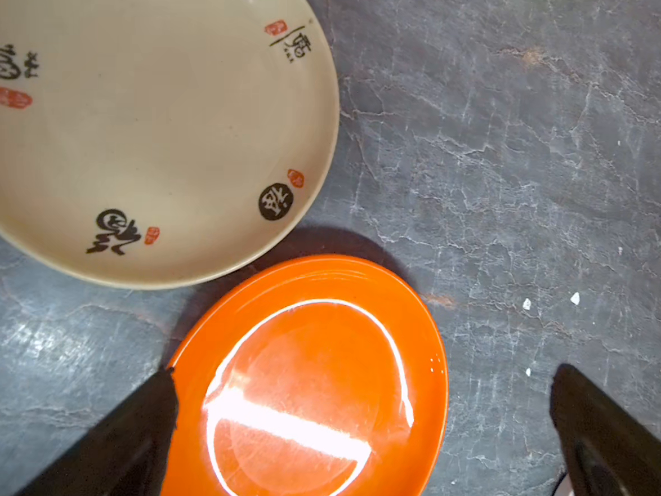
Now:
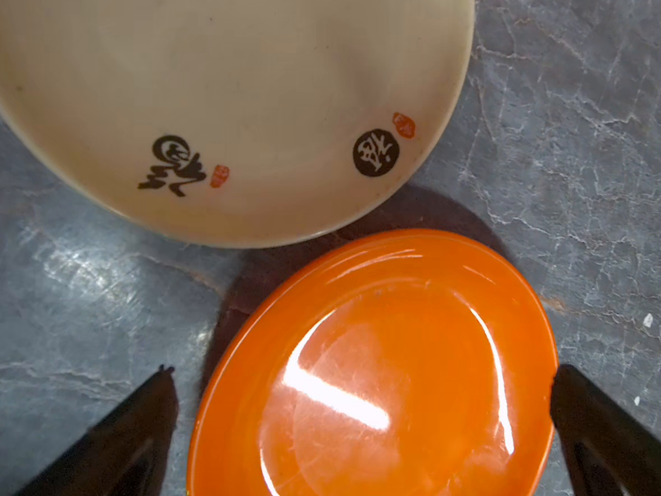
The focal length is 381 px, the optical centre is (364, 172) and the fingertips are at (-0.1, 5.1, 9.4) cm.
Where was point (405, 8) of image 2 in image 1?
[288, 92]
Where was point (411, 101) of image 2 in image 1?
[299, 159]
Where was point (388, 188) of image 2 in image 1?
[286, 226]
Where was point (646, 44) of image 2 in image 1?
[489, 90]
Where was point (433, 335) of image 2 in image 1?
[341, 339]
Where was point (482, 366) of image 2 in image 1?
[384, 360]
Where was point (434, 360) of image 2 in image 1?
[344, 359]
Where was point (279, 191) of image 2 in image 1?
[201, 240]
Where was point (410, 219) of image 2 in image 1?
[314, 248]
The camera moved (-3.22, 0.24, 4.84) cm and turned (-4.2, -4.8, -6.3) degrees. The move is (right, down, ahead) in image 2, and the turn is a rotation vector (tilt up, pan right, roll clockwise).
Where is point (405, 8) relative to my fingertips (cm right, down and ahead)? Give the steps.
Same point in image 1: (288, 92)
Lens distortion: small
Corrected for the turn = (288, 92) rotated by (4.2, 4.8, 6.3) degrees = (330, 57)
Disparity in x = 330 - 405 = -75 px
Pixels from centre = 330 - 364 = -34 px
Depth = (focal length × move right - pixels from centre × move ahead) / disparity = (381 × (-3.22) - (-34) × 4.84) / (-75) = (-1226.82 - (-164.56)) / (-75) = -1062.26 / (-75) = 14.2 cm
Right of the camera ≈ 1.5 cm
Down from the camera ≈ -5.7 cm
Offset = (right, down, depth) - fingertips = (1.5, -5.7, 14.2) - (-0.1, 5.1, 9.4) = (1.6, -10.8, 4.8) cm
Between the fingers? no
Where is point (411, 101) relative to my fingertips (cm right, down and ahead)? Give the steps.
Same point in image 1: (299, 159)
Lens distortion: small
Corrected for the turn = (299, 159) rotated by (4.2, 4.8, 6.3) degrees = (334, 126)
Disparity in x = 334 - 411 = -77 px
Pixels from centre = 334 - 364 = -30 px
Depth = (focal length × move right - pixels from centre × move ahead) / disparity = (381 × (-3.22) - (-30) × 4.84) / (-77) = (-1226.82 - (-145.2)) / (-77) = -1081.62 / (-77) = 14.0 cm
Right of the camera ≈ 1.7 cm
Down from the camera ≈ -2.4 cm
Offset = (right, down, depth) - fingertips = (1.7, -2.4, 14.0) - (-0.1, 5.1, 9.4) = (1.8, -7.5, 4.6) cm
Between the fingers? no
